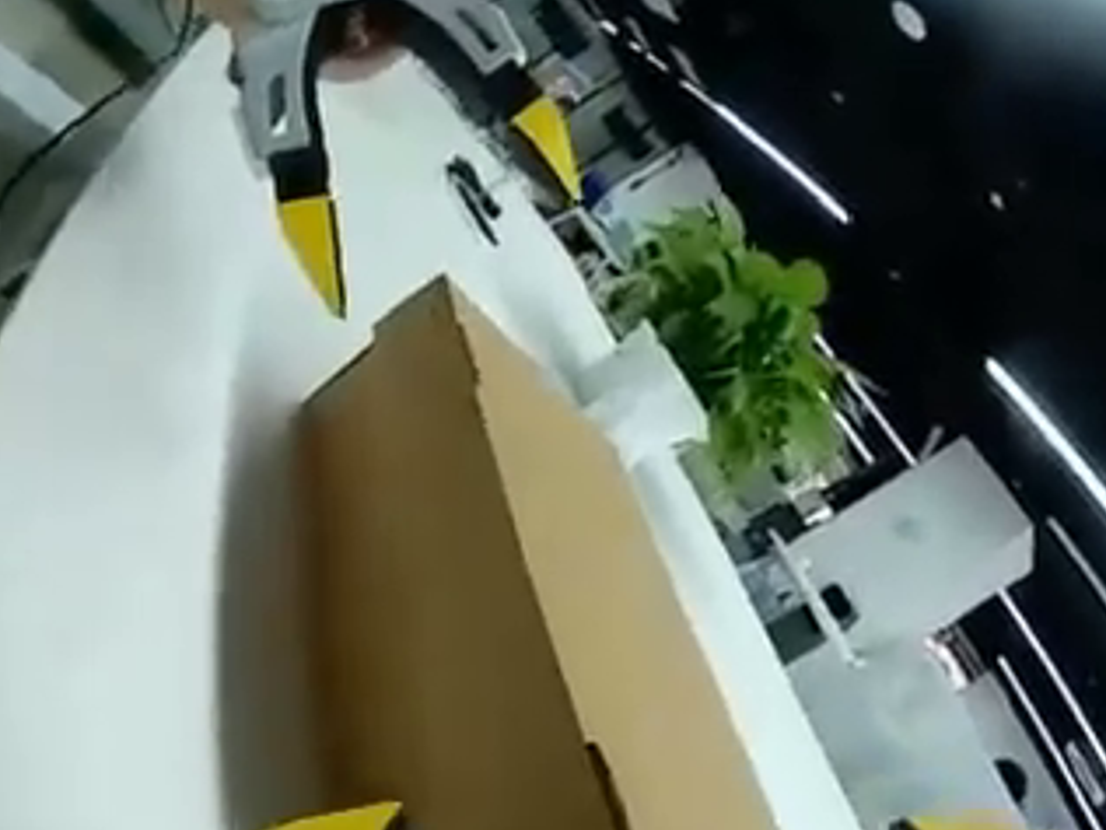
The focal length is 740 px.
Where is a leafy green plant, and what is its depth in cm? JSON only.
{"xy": [736, 341], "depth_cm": 82.1}
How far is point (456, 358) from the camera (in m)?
0.265
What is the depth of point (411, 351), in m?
0.285
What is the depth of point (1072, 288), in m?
2.884
